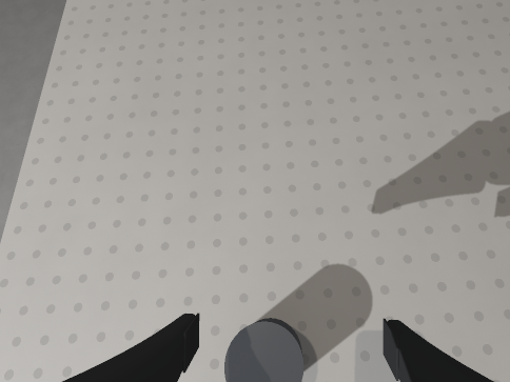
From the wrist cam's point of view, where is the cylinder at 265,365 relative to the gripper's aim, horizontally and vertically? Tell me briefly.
0.5 inches to the left and 1.4 inches down to line up with the cylinder at 265,365.
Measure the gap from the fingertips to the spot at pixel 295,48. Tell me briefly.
It measures 9.5 inches.
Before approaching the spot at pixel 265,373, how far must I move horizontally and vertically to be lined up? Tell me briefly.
Shift it 0.5 inches to the left and 1.5 inches down.
